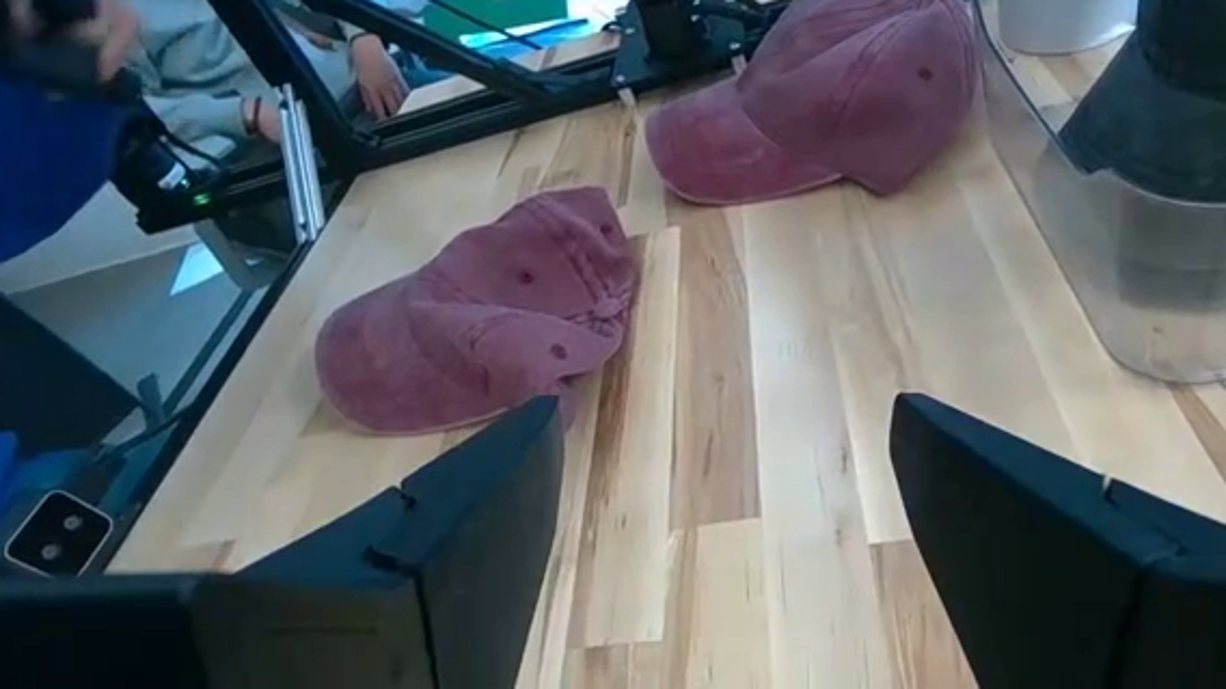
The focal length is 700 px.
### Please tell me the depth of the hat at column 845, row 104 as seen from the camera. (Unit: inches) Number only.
17.5

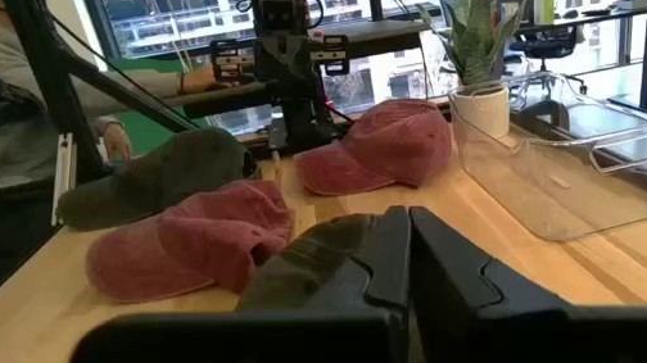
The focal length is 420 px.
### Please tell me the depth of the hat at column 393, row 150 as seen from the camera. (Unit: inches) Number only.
22.4

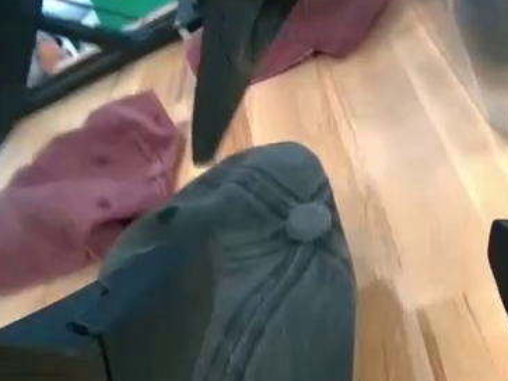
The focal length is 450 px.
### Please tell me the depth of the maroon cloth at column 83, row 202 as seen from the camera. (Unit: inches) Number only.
12.5

